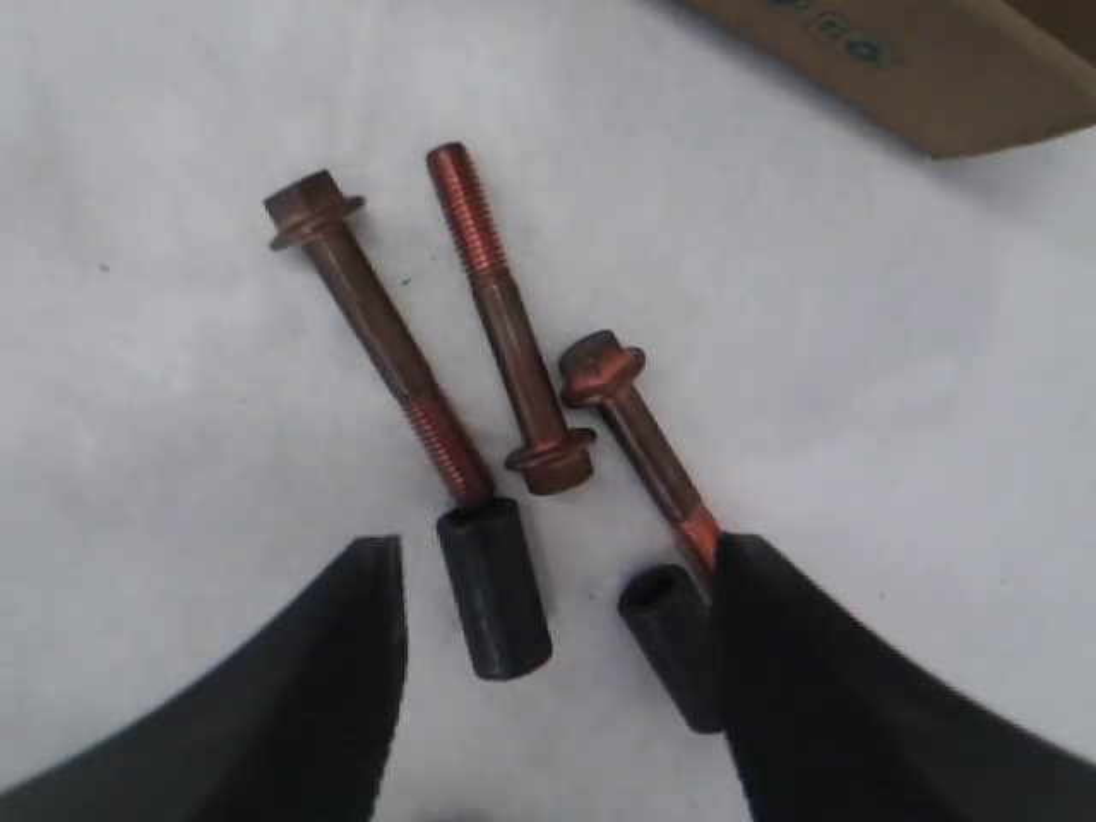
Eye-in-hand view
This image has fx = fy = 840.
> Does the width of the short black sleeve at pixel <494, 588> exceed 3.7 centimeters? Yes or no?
no
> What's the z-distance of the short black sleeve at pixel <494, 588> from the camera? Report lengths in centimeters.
roughly 17.1 centimeters
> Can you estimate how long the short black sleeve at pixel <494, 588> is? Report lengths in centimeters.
roughly 3.7 centimeters
